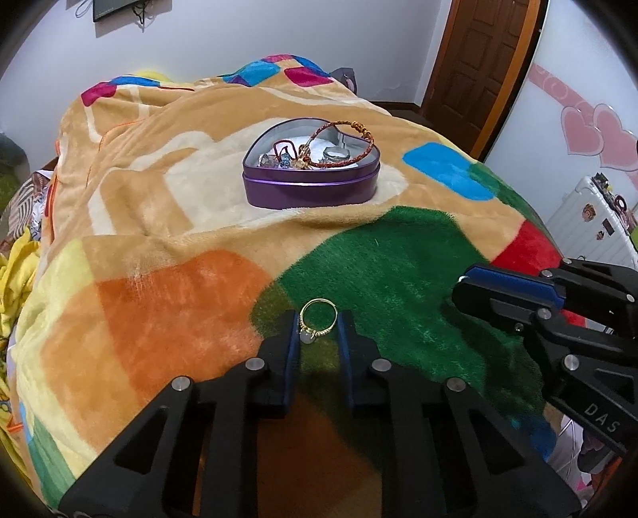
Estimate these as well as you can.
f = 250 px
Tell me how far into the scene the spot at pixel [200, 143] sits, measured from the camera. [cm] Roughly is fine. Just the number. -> 20
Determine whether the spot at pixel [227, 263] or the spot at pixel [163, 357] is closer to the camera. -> spot at pixel [163, 357]
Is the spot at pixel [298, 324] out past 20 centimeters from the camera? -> nope
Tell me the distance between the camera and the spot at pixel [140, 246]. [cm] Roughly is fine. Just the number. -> 11
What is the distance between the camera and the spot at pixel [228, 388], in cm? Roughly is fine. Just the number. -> 6
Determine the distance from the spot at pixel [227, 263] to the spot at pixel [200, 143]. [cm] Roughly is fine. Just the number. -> 15
